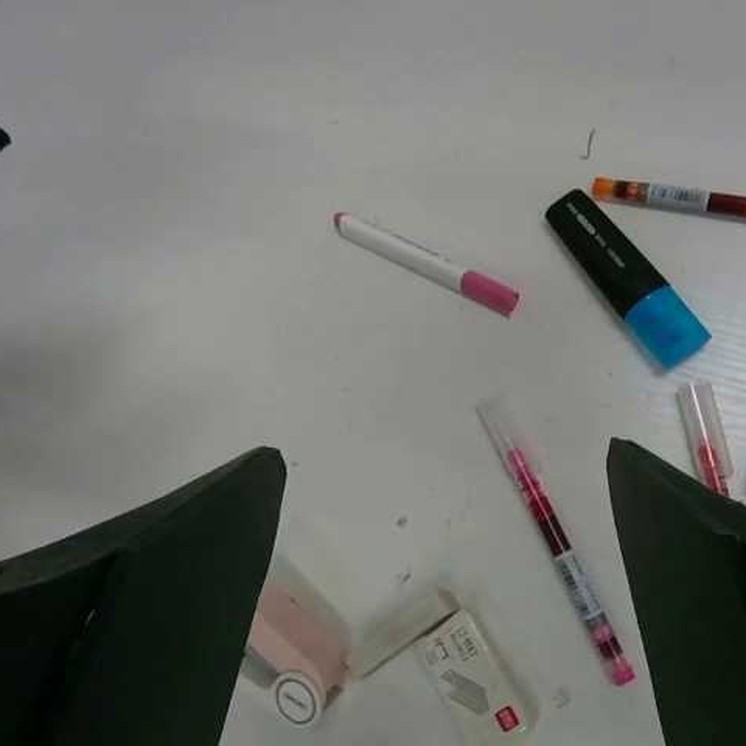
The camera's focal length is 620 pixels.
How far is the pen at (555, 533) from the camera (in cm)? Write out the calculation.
Physical size ≈ 13.9 cm
Endpoints: (489, 399), (629, 680)
Apparent size = √((629 − 489)² + (680 − 399)²) = 314 px
Depth = focal length × physical size ÷ apparent size = 620 × 13.9 ÷ 314 = 27.4 cm
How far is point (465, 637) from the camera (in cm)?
26.8
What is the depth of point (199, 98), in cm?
42.3
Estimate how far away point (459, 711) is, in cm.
26.2
